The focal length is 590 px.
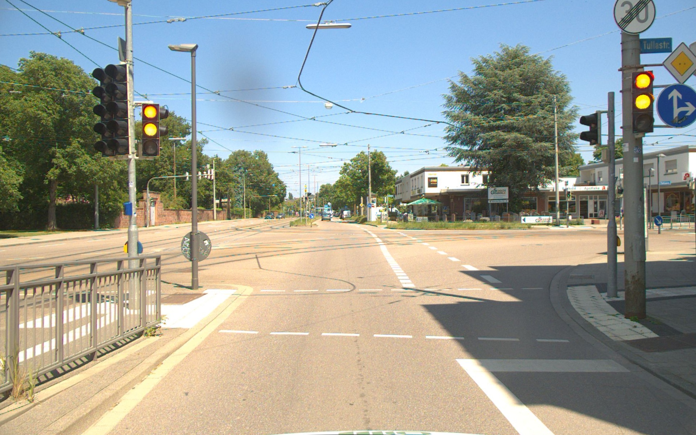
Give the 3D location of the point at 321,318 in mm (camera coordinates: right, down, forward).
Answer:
(-481, 1478, 8657)

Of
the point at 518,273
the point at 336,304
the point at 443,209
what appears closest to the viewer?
the point at 336,304

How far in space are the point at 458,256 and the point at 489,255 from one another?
1.22 metres

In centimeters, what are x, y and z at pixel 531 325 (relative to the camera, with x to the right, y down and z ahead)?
(250, 149, 820)

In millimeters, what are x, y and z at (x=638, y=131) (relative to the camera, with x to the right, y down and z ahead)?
(3921, -1089, 8052)

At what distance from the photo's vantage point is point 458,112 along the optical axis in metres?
62.0

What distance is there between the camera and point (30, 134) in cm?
4612

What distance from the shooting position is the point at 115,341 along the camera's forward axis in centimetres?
605

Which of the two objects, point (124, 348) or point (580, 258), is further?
point (580, 258)

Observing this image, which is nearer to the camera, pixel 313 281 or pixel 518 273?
pixel 313 281

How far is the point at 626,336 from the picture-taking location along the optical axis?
741cm

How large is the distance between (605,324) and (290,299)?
17.5ft

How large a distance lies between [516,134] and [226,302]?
5131 centimetres

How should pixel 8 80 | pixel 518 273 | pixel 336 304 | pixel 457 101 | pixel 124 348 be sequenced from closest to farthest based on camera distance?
pixel 124 348 < pixel 336 304 < pixel 518 273 < pixel 8 80 < pixel 457 101

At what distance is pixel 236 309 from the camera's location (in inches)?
375

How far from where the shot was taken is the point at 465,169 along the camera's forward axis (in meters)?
77.1

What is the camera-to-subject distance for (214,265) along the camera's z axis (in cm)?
1736

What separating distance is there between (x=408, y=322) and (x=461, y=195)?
2635 inches

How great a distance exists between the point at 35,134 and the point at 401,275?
4229 centimetres

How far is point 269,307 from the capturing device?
9658 millimetres

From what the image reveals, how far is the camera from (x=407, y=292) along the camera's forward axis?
1140 cm

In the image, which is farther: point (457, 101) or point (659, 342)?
point (457, 101)

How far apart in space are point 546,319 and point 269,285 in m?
6.08
